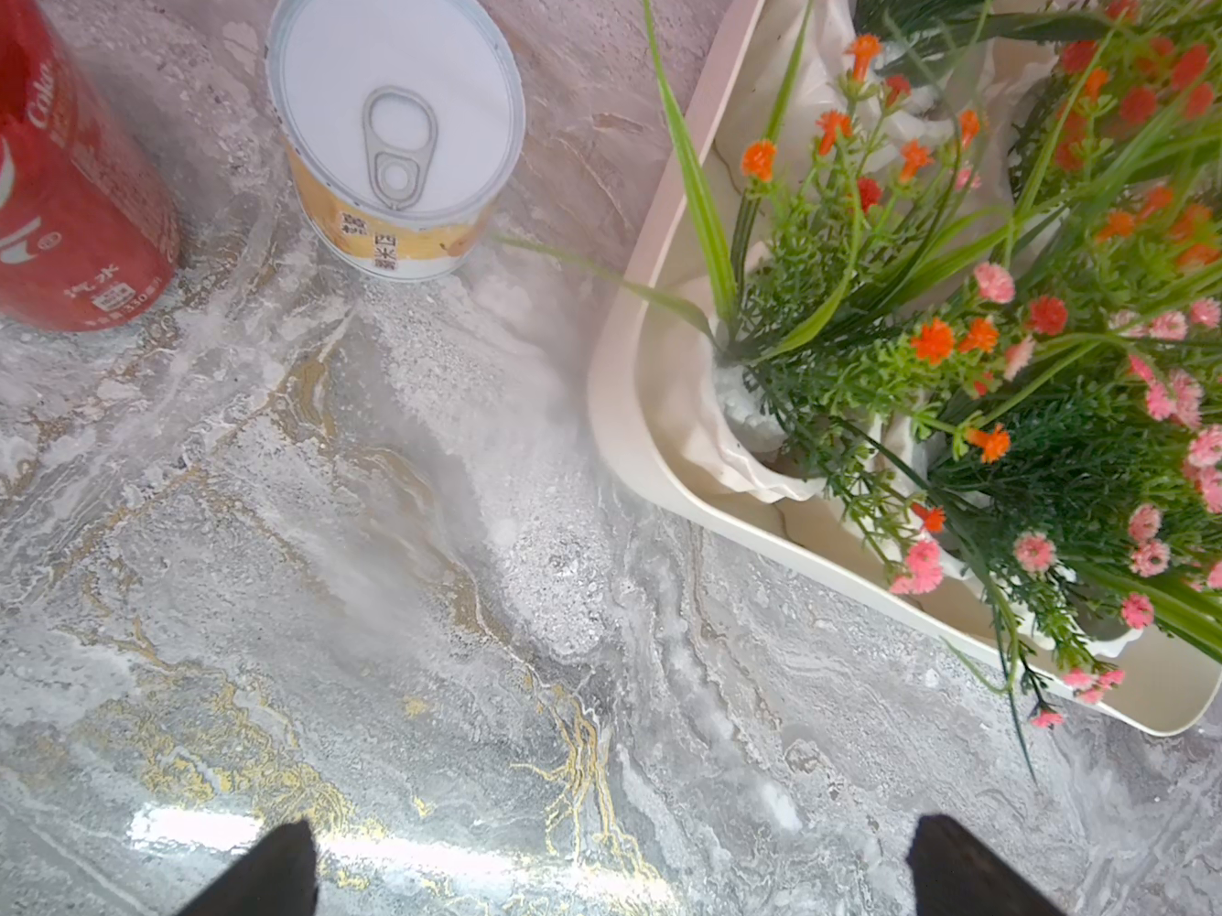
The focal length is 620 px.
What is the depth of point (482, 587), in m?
0.26
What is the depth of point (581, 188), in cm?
27.1
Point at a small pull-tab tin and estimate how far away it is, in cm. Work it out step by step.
Pixel: (394, 163)
Endpoints: (366, 148), (434, 148)
Apparent size = 434 − 366 = 68 px
True size ≈ 2.0 cm
Distance from the camera = focal length × true size ÷ apparent size = 620 × 2.0 ÷ 68 = 18.2 cm
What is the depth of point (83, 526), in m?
0.21
